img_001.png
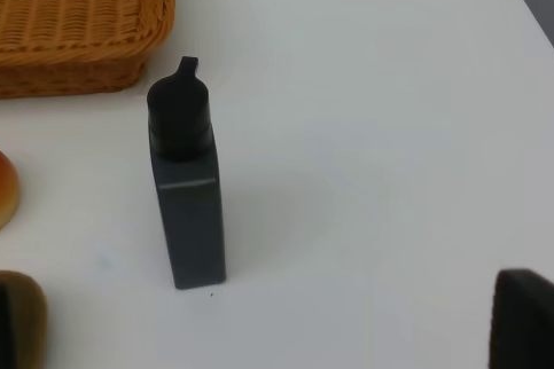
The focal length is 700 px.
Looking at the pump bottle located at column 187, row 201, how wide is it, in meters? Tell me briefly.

Somewhere near 0.033 metres.

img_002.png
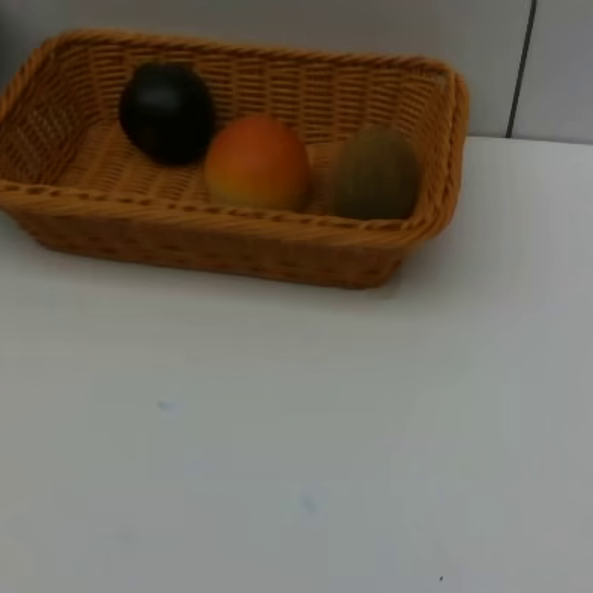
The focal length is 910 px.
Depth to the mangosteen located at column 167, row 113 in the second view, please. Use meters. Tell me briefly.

Looks like 0.595 metres.

